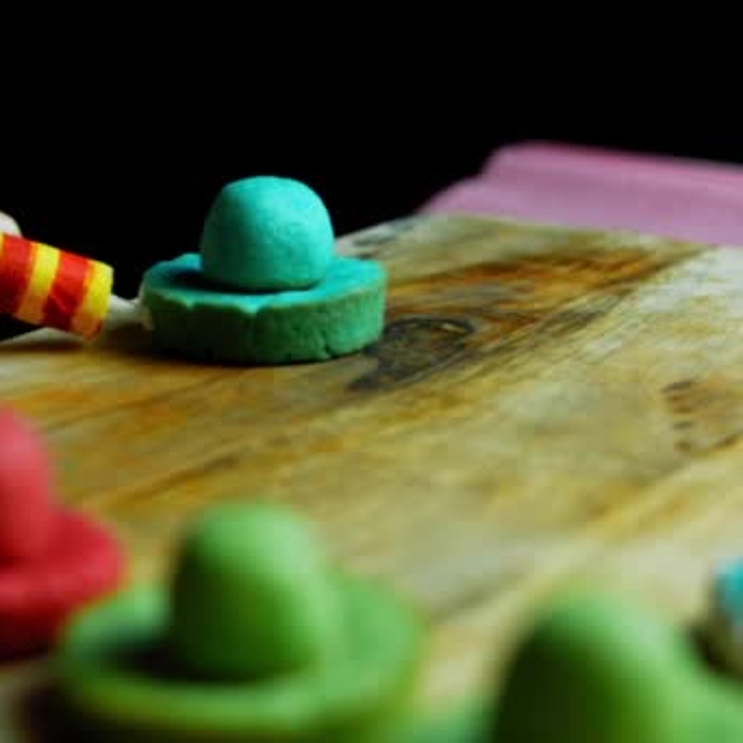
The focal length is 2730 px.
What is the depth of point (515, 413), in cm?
55.8
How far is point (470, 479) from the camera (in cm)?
52.0
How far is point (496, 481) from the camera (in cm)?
51.8
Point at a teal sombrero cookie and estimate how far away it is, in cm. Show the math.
Location: (266, 283)
Endpoints: (140, 292), (385, 276)
Size in the image = √((385 − 140)² + (292 − 276)²) = 246 px
True size ≈ 5.5 cm
Depth = focal length × true size ÷ size in the image = 2730 × 5.5 ÷ 246 = 61.0 cm
